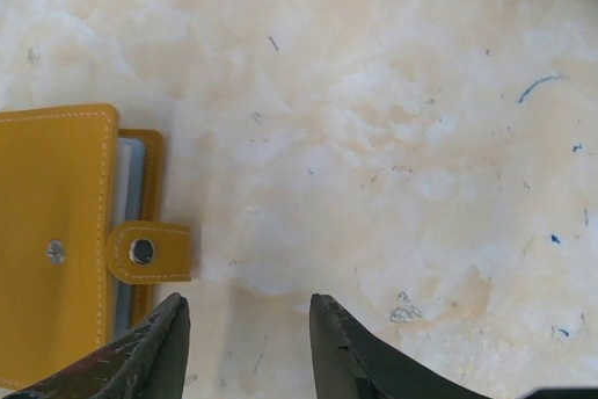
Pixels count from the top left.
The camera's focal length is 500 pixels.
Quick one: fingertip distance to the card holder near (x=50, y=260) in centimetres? 7.7 cm
